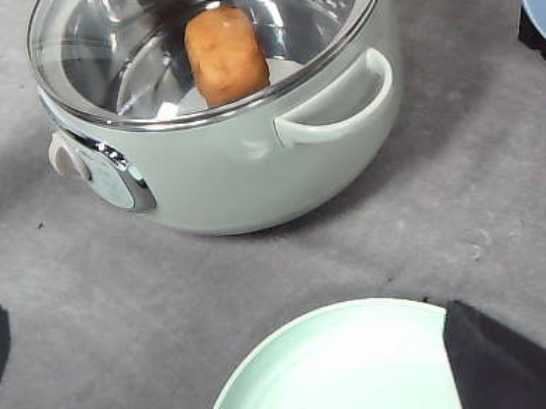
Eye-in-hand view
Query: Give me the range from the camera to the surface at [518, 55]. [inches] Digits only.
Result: 19.3
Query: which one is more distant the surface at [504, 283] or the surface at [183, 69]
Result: surface at [183, 69]
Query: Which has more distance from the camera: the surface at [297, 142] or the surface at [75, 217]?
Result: surface at [75, 217]
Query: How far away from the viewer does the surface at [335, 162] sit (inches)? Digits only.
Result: 15.4
